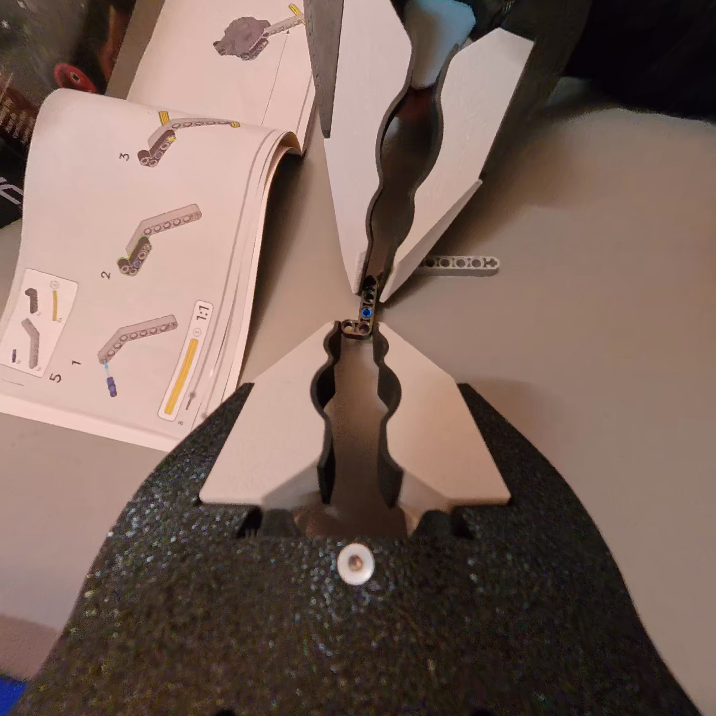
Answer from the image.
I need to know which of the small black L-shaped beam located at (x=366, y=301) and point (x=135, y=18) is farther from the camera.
Point (x=135, y=18), it's more distant.
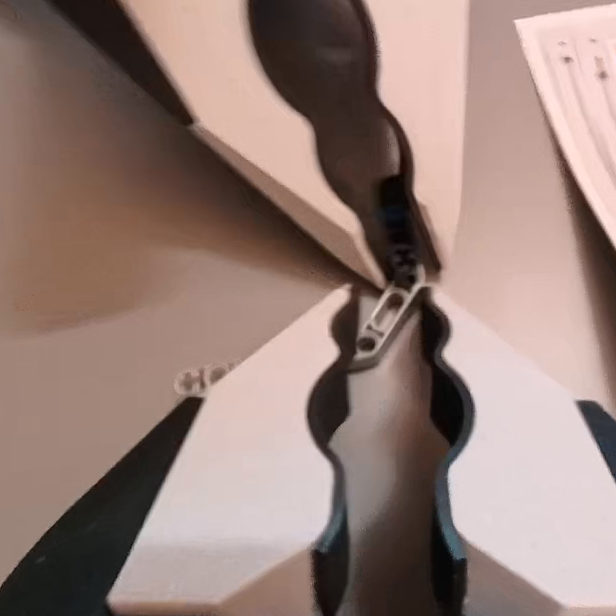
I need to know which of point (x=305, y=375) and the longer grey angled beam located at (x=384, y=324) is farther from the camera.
The longer grey angled beam located at (x=384, y=324), it's more distant.
